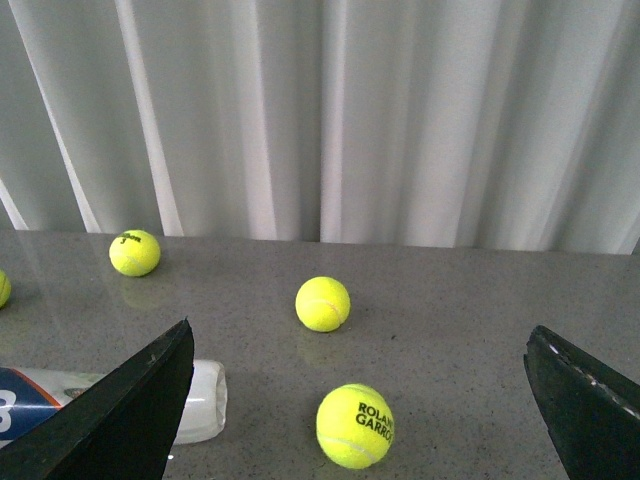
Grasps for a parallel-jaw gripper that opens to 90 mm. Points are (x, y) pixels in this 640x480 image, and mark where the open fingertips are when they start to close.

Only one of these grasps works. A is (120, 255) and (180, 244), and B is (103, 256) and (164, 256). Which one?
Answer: B

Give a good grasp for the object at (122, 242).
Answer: [[105, 260], [164, 247]]

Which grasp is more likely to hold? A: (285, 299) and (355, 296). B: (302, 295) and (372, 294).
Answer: A

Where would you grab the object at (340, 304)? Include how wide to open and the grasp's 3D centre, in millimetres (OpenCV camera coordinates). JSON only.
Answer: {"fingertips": [[292, 303], [354, 310]], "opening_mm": 78, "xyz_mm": [3, 77, 493]}

